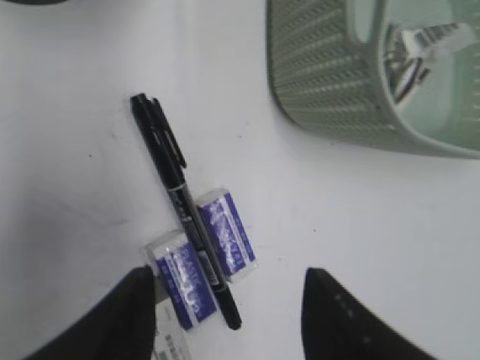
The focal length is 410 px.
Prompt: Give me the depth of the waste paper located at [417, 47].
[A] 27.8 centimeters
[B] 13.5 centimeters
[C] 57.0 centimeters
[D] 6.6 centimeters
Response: A

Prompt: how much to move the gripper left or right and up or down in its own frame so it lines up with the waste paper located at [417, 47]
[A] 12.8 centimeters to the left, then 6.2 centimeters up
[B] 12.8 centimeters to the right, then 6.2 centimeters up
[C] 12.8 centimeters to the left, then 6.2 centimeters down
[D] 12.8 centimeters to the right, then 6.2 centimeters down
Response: B

